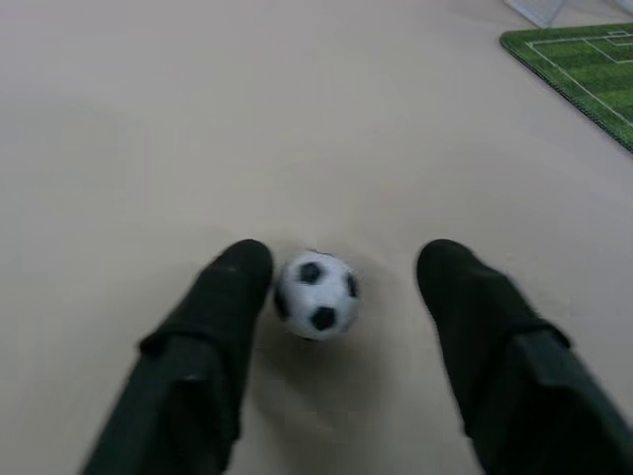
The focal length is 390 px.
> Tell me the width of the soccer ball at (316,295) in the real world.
The estimated width of the soccer ball at (316,295) is 2.3 cm.
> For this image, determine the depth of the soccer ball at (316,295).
The distance between the camera and the soccer ball at (316,295) comes out to 9.1 cm.
